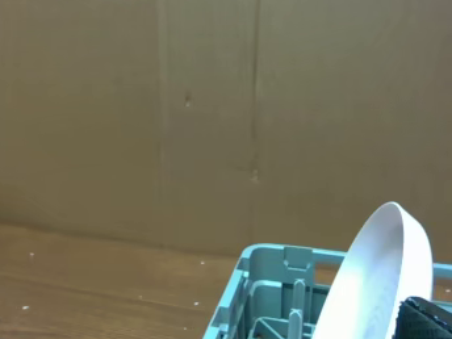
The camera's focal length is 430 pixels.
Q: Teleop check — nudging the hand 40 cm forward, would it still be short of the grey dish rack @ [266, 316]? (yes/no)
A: no
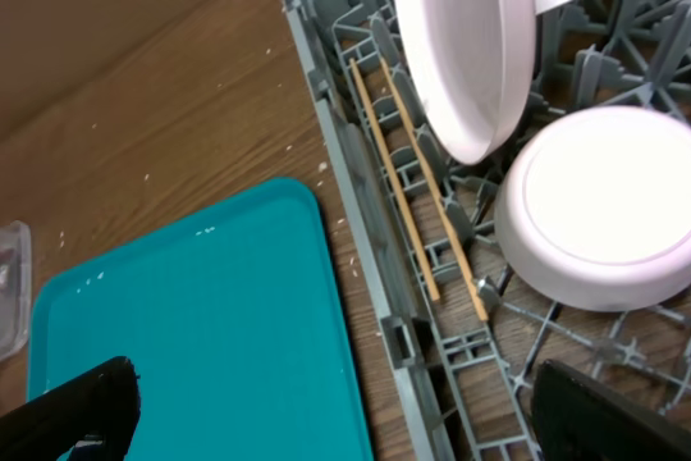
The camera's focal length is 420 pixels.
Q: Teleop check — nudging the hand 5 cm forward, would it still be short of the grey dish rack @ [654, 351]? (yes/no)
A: yes
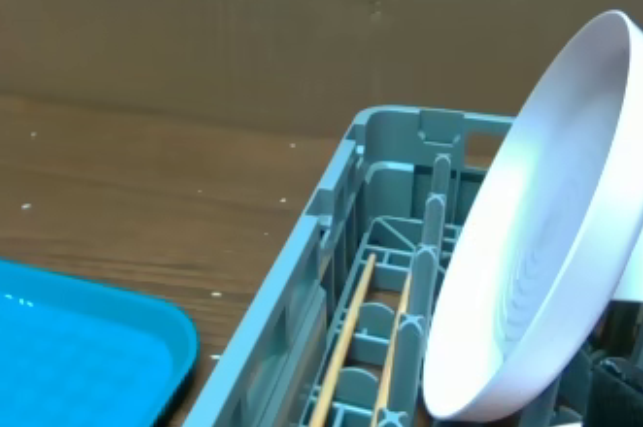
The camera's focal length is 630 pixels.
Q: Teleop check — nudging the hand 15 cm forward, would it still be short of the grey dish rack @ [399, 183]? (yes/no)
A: yes
